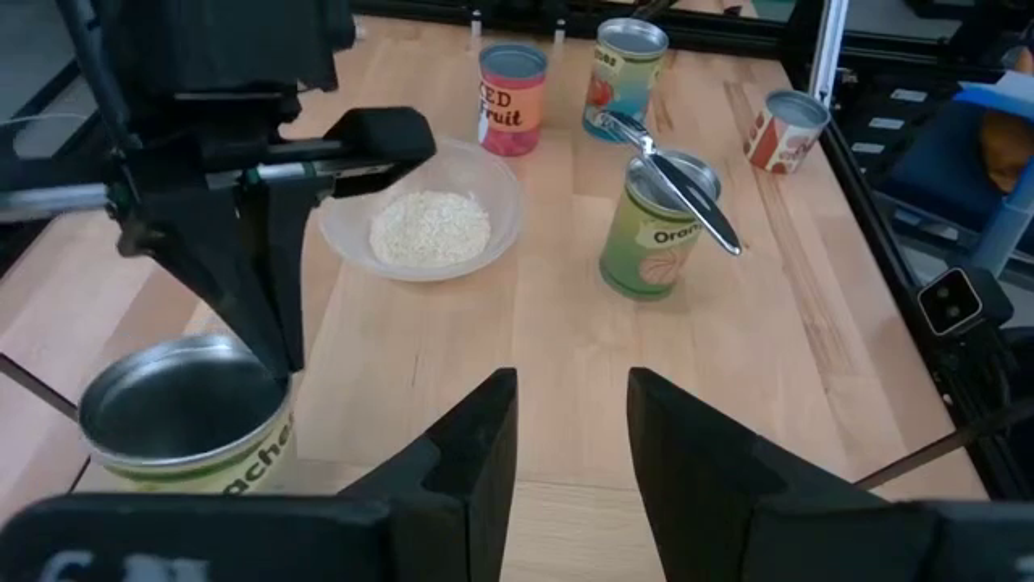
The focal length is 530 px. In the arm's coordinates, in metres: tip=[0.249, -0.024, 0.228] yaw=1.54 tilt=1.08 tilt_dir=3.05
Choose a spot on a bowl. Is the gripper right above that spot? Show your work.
Bowl: at (464, 170)
Going straight down, the gripper lands: below the image
Offset right in the image ~ -0.040 m
Offset up in the image ~ 0.328 m
Image right, in the arm's axes = (cos(yaw), sin(yaw)) = (cos(1.54), sin(1.54)) = (0.031, 1.000)
Image up, in the arm's axes = (-sin(yaw), cos(yaw)) = (-1.000, 0.031)
Move = offset right * image right + offset up * image up = -0.040 * (0.031, 1.000) + 0.328 * (-1.000, 0.031) = (-0.329, -0.030) m
Goal = tip + move = (0.249, -0.024) + (-0.329, -0.030) = (-0.080, -0.054) m
Length of the move = sqrt((-0.329)**2 + (-0.030)**2) = 0.330 m
Lined up (within 0.02 m)? 0.330 >= 0.02, so no
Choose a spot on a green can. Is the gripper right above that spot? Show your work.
Green can: at (655, 227)
Going straight down, the gripper lands: below the image
Offset right in the image ~ 0.097 m
Offset up in the image ~ 0.220 m
Image right, in the arm's axes = (cos(yaw), sin(yaw)) = (cos(1.54), sin(1.54)) = (0.031, 1.000)
Image up, in the arm's axes = (-sin(yaw), cos(yaw)) = (-1.000, 0.031)
Move = offset right * image right + offset up * image up = 0.097 * (0.031, 1.000) + 0.220 * (-1.000, 0.031) = (-0.217, 0.104) m
Goal = tip + move = (0.249, -0.024) + (-0.217, 0.104) = (0.032, 0.080) m
Length of the move = sqrt((-0.217)**2 + 0.104**2) = 0.241 m
Lined up (within 0.02 m)? 0.241 >= 0.02, so no
